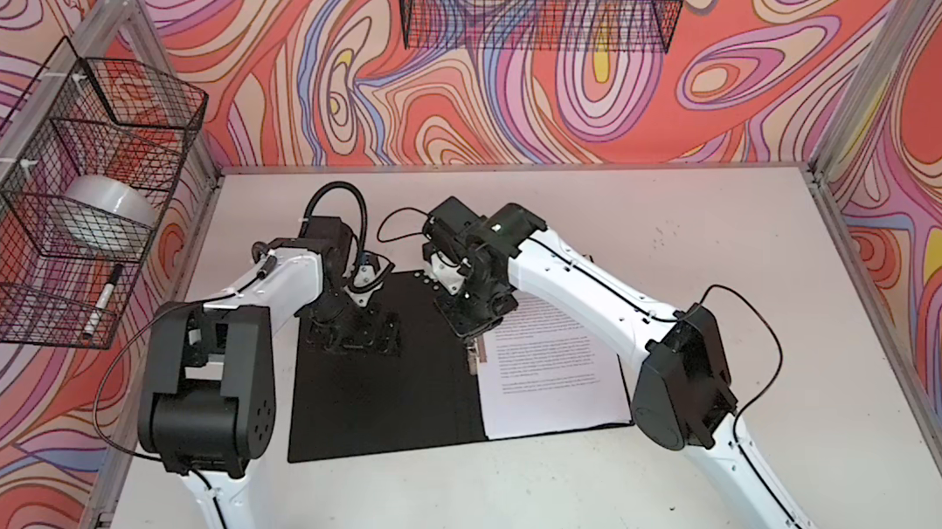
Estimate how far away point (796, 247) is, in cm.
112.5
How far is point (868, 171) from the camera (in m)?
1.147
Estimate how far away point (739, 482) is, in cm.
63.6
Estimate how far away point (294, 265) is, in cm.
68.0
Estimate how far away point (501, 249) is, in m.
0.683
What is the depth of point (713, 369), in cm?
62.8
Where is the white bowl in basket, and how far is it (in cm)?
(132, 217), 72.1 cm
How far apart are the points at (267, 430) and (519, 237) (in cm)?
31.3
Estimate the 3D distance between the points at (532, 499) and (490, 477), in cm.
6.2
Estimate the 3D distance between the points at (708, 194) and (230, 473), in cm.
97.3
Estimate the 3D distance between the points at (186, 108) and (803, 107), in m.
1.052
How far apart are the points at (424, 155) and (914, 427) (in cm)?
91.9
